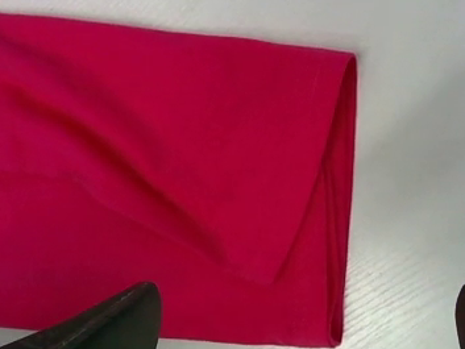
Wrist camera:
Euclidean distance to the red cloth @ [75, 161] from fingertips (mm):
220
